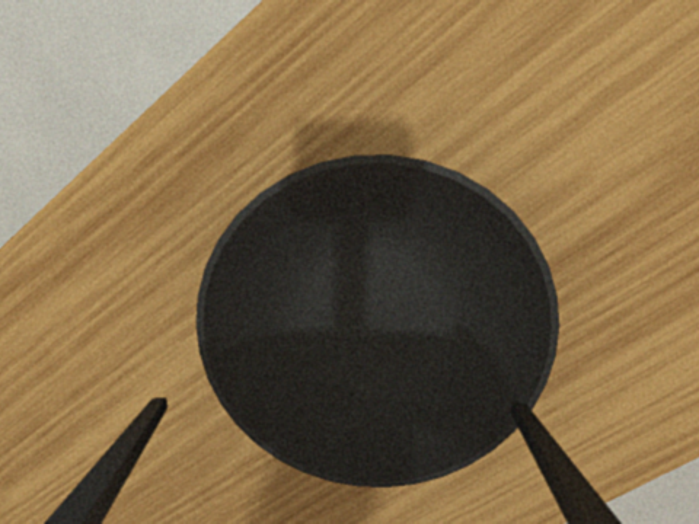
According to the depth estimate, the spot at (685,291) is 20.1 cm from the camera.
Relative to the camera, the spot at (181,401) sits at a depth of 22.9 cm.
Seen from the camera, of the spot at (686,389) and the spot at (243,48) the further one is the spot at (686,389).
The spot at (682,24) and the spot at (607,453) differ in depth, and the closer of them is the spot at (682,24).
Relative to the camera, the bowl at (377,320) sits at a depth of 20.7 cm.
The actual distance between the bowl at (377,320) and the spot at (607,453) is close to 14.4 cm.
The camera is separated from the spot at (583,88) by 17.9 cm.
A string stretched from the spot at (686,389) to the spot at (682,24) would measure 16.8 cm.
